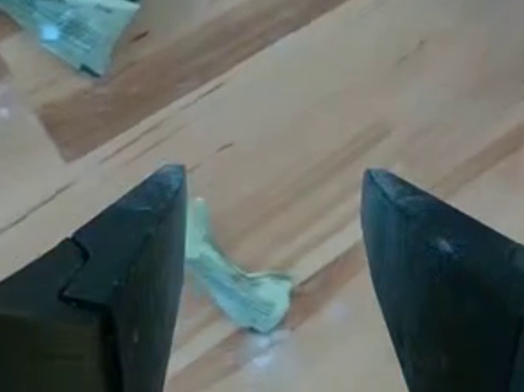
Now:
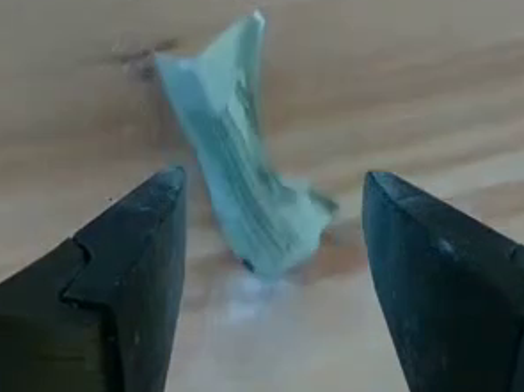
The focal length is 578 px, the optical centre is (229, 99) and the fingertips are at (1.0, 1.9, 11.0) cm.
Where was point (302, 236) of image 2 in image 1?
[277, 301]
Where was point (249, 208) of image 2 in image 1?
[237, 298]
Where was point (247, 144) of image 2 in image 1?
[220, 265]
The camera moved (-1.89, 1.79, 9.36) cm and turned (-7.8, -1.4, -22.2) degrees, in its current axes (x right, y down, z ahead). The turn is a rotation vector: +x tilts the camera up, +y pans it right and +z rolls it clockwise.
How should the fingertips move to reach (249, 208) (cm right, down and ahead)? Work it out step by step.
Match in image 1: (237, 298)
Lens distortion: small
Without the rotation = (237, 298) rotated by (7.8, 1.4, 22.2) degrees = (192, 207)
Parallax in x = 192 − 249 = -57 px
Pixels from centre = 192 − 229 = -37 px
Depth = (focal length × move right − pixels from centre × move ahead) / parallax = (578 × (-1.89) − (-37) × 9.36) / (-57) = (-1092.42 − (-346.32)) / (-57) = -746.1 / (-57) = 13.1 cm
Right of the camera = (x − centre x) × depth / focal length = (249 − 229) × 13.1 / 578 = 0.5 cm
Down from the camera = (y − centre y) × depth / focal length = (208 − 99) × 13.1 / 578 = 2.5 cm
From the fingertips = (right, down, depth) − fingertips = (0.5, 2.5, 13.1) − (1.0, 1.9, 11.0) = (-0.5, 0.6, 2.1) cm
Is that point where the fingertips would close? no
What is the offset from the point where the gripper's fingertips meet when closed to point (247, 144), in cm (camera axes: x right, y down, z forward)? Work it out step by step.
Match in image 1: (220, 265)
Lens distortion: small
Without the rotation = (220, 265) rotated by (7.8, 1.4, 22.2) degrees = (188, 172)
Parallax in x = 188 − 247 = -59 px
Pixels from centre = 188 − 229 = -41 px
Depth = (focal length × move right − pixels from centre × move ahead) / parallax = (578 × (-1.89) − (-41) × 9.36) / (-59) = (-1092.42 − (-383.76)) / (-59) = -708.66 / (-59) = 12.0 cm
Right of the camera = (x − centre x) × depth / focal length = (247 − 229) × 12.0 / 578 = 0.4 cm
Down from the camera = (y − centre y) × depth / focal length = (144 − 99) × 12.0 / 578 = 0.9 cm
From the fingertips = (right, down, depth) − fingertips = (0.4, 0.9, 12.0) − (1.0, 1.9, 11.0) = (-0.6, -1.0, 1.0) cm
Is that point where the fingertips would close? maybe
